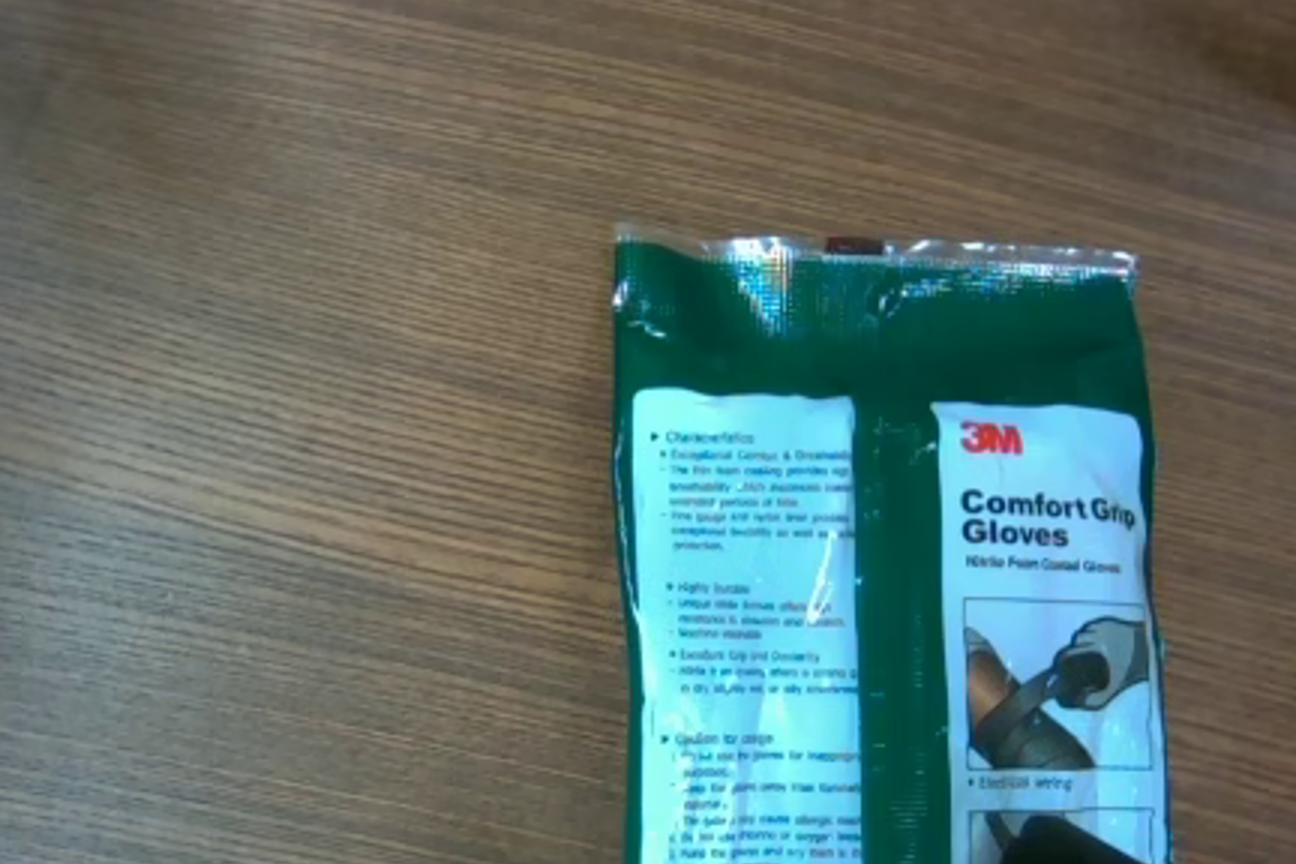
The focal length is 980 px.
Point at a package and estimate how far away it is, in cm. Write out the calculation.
Position in the image: (883, 445)
Edge pixels: (632, 651), (1157, 645)
Apparent span = √((1157 − 632)² + (651 − 645)²) = 525 px
True span ≈ 12.7 cm
Depth = focal length × true span ÷ apparent span = 980 × 12.7 ÷ 525 = 23.7 cm
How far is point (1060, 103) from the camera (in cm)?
25.9
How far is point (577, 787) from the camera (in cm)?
23.0
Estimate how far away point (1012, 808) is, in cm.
21.9
